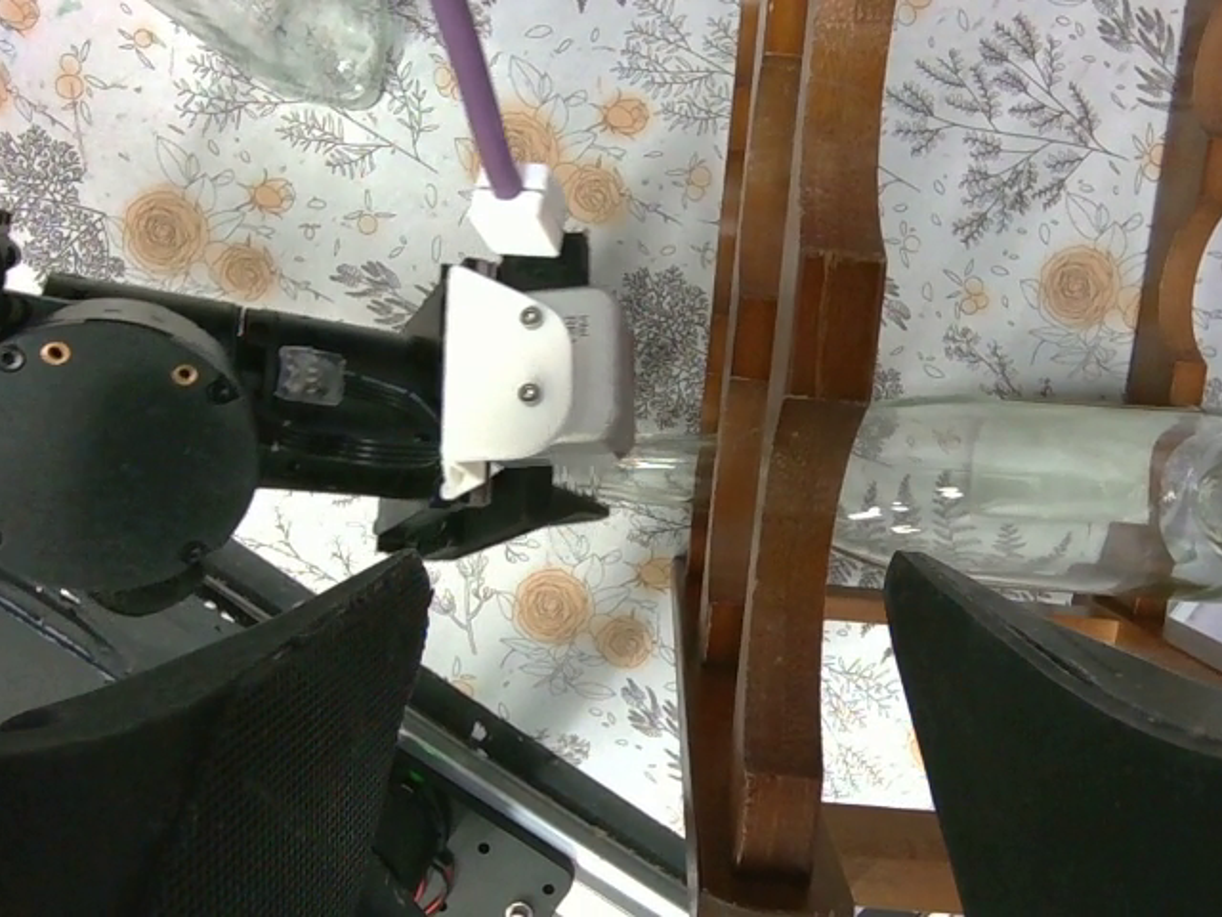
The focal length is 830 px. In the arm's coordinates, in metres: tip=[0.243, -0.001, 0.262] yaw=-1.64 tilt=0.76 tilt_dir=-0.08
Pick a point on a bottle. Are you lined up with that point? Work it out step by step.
Bottle: at (1070, 497)
Spot straight below the gripper: (663, 445)
Error right in the picture ≈ 0.173 m
Error up in the picture ≈ -0.018 m
Picture right, in the arm's axes = (cos(yaw), sin(yaw)) = (cos(-1.64), sin(-1.64)) = (-0.069, -0.998)
Picture up, in the arm's axes = (-sin(yaw), cos(yaw)) = (0.998, -0.069)
Move = error right × picture right + error up × picture up = 0.173 × (-0.069, -0.998) + (-0.018) × (0.998, -0.069) = (-0.030, -0.171) m
Target = tip + move = (0.243, -0.001) + (-0.030, -0.171) = (0.213, -0.172) m
Length of the move = √((-0.030)² + (-0.171)²) = 0.174 m
Lined up (within 0.02 m)? 0.174 ≥ 0.02, so no
